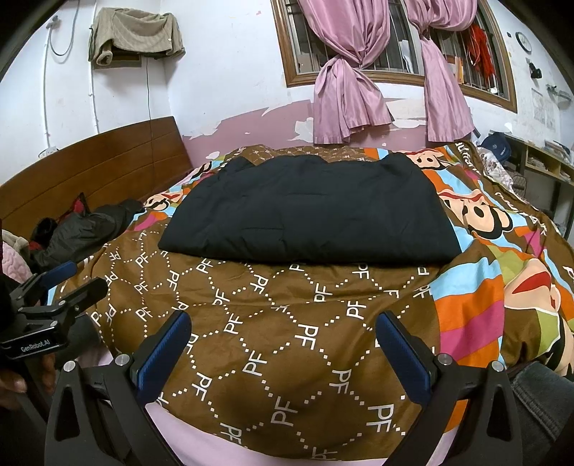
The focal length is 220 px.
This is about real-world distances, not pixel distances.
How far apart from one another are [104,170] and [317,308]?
1.149 meters

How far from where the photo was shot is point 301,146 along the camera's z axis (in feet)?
3.898

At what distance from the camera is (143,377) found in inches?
2.38

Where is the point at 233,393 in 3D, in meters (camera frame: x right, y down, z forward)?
(-0.050, 0.146, 0.184)

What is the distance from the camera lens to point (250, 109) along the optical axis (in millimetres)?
1217

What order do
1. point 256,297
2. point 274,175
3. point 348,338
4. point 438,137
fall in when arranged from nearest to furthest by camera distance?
1. point 348,338
2. point 256,297
3. point 274,175
4. point 438,137

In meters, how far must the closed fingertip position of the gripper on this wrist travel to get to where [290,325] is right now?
0.131

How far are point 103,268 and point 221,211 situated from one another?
246mm

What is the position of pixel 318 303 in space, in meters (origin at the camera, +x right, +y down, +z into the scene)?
(0.046, 0.072, 0.281)

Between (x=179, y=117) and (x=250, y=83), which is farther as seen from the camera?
(x=179, y=117)

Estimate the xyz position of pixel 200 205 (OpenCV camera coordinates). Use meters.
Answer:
(-0.163, -0.085, 0.411)

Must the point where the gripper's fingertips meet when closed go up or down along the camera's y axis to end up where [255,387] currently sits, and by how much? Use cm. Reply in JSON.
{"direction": "down", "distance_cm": 10.2}

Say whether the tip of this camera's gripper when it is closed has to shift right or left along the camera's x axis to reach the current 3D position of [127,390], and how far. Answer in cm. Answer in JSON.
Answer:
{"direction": "left", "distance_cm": 5.4}

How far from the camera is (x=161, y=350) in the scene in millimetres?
78

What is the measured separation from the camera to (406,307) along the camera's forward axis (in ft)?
0.760

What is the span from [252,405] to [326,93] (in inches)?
54.85

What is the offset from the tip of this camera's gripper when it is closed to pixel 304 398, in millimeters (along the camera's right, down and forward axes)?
(19, 105, 45)

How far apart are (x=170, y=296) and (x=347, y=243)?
0.291 meters

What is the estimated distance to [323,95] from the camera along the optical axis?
1.054m

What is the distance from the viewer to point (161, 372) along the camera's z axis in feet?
0.244

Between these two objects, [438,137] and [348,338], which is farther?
[438,137]

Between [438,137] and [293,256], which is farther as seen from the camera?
[438,137]

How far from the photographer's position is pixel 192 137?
1380 mm

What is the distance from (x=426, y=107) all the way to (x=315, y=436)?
154.0 cm

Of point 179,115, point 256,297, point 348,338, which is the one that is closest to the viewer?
point 348,338

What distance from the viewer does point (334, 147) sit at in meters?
1.224

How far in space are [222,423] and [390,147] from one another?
1.470 metres
